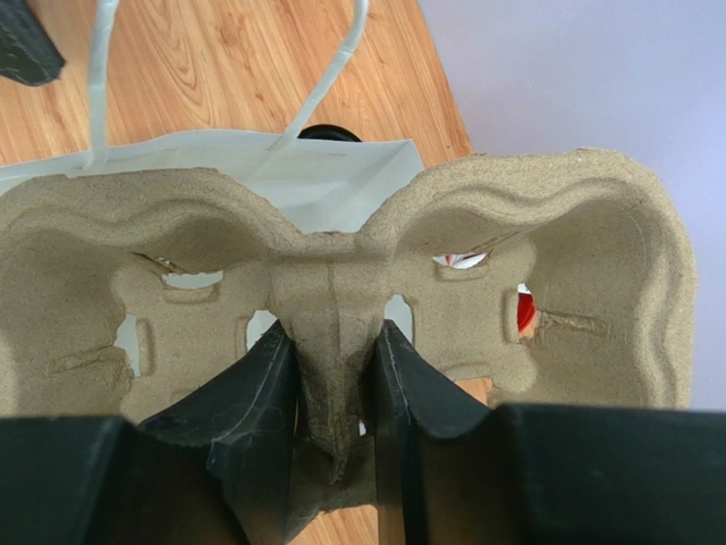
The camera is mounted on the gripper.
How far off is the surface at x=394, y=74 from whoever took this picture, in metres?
0.592 metres

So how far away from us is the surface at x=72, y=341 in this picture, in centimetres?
14.1 centimetres

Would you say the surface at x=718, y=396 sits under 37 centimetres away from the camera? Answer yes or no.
no

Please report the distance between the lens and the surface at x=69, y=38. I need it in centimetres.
40.9 centimetres

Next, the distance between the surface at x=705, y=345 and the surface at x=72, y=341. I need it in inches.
21.6 inches

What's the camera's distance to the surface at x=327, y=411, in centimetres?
11.5 centimetres

